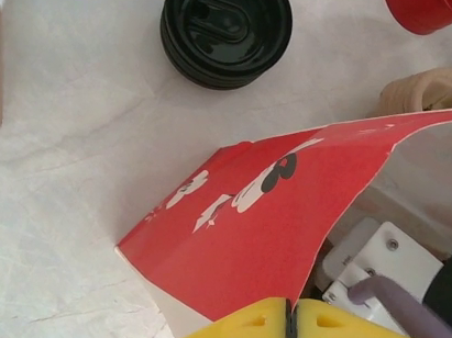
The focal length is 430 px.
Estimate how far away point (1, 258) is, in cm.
27.3
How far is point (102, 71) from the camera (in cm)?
31.0
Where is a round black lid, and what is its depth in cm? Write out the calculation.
Location: (227, 13)
Edges: (165, 4), (290, 37)
Size in the image = sqrt((290 - 165)^2 + (37 - 4)^2) = 129 px
Actual size ≈ 8.9 cm
Distance from the camera = focal length * actual size / size in the image = 430 * 8.9 / 129 = 29.7 cm
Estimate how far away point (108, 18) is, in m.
0.315
